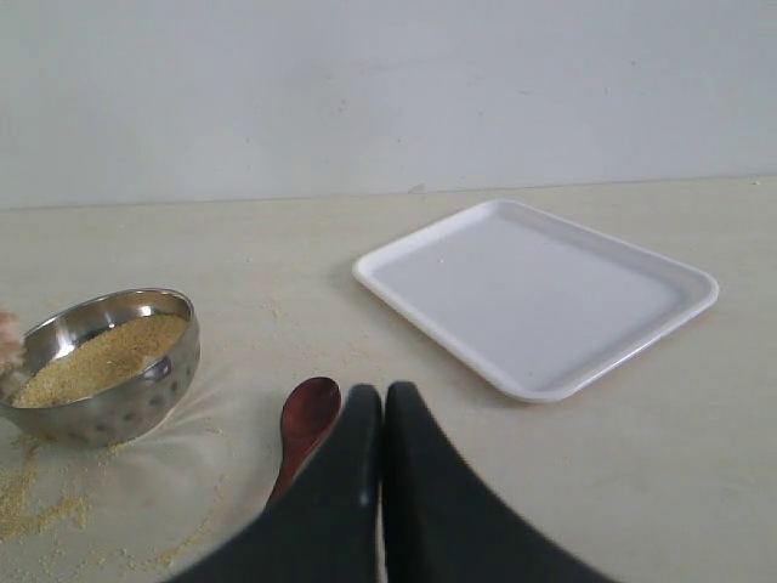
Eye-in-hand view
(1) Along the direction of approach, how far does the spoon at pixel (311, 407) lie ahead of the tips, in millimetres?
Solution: ~244 millimeters
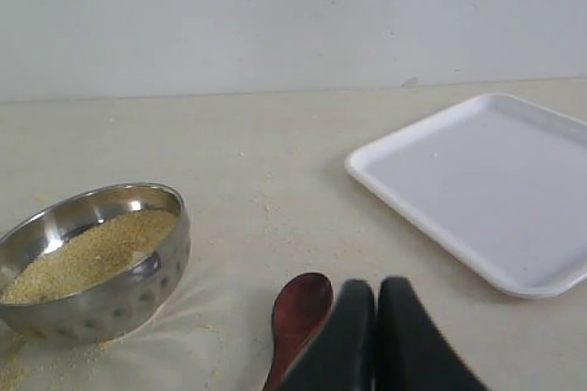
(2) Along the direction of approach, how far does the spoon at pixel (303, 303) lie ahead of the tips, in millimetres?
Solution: ~244 millimeters
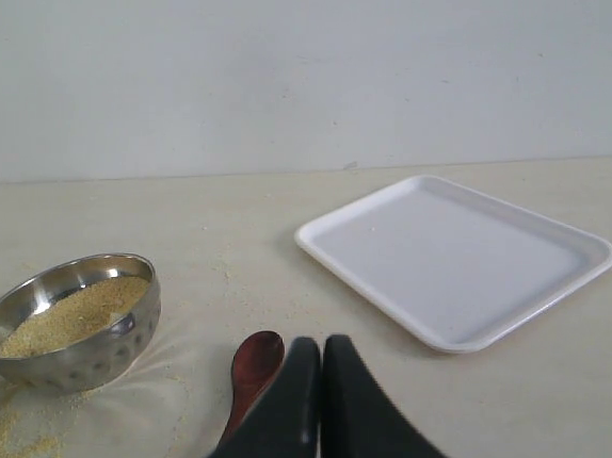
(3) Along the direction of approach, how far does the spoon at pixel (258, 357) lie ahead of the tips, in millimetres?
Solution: ~244 millimeters
